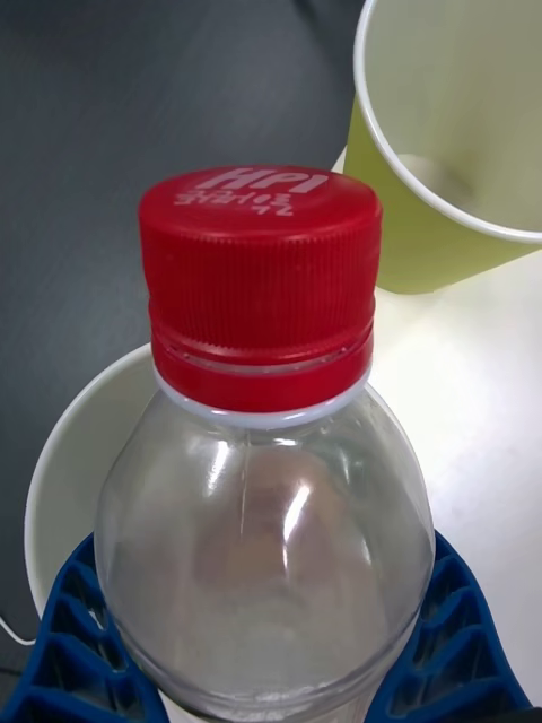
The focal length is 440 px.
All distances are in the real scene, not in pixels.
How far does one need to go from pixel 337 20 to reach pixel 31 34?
2.820 ft

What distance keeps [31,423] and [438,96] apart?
3.620 ft

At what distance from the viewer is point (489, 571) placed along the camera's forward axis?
44.5cm

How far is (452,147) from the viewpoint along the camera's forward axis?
43.5 centimetres

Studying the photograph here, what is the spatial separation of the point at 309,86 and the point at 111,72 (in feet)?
1.795

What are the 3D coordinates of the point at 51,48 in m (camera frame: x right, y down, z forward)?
(-0.610, -0.885, 1.231)

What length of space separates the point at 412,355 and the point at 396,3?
0.300 metres

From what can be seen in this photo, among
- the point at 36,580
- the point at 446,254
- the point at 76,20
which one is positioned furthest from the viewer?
the point at 76,20

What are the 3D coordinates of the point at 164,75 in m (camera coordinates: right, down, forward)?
(-0.285, -0.785, 1.195)

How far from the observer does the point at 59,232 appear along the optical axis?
116.6cm

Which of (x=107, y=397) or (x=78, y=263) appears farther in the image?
(x=78, y=263)

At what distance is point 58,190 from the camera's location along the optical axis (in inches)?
46.56

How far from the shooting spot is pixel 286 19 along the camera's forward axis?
1204 millimetres

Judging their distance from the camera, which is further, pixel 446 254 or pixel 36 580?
pixel 446 254

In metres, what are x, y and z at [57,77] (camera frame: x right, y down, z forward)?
(-0.589, -0.796, 1.220)

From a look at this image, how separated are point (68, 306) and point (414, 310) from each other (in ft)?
3.051

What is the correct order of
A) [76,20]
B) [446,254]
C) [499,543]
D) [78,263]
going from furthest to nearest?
[76,20] → [78,263] → [499,543] → [446,254]

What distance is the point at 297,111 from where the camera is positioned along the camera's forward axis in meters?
1.164

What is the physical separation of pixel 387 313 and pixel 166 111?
1.025 meters

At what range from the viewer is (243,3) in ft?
3.975

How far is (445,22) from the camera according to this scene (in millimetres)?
314

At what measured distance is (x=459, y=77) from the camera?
1.176 feet
